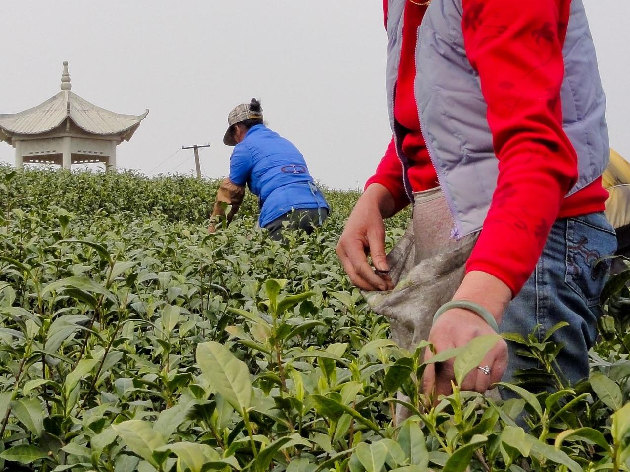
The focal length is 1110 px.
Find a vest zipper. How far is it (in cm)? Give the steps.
Position in the image: (428, 151)
Opposite edges: (423, 19), (453, 238)
Size in pixels = √((453 - 423)² + (238 - 19)²) = 221 px
True size ≈ 46.5 cm
Distance = focal length · true size / size in pixels = 1110 · 46.5 / 221 = 233.6 cm
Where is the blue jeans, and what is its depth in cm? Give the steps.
Position in the image: (563, 295)
Opposite edges: (510, 395), (591, 214)
Size in pixels = √((591 - 510)² + (395 - 214)²) = 198 px
True size ≈ 40.8 cm
Distance = focal length · true size / size in pixels = 1110 · 40.8 / 198 = 228.7 cm
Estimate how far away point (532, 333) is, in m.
2.23
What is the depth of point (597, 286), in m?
2.32
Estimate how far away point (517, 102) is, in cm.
213.6
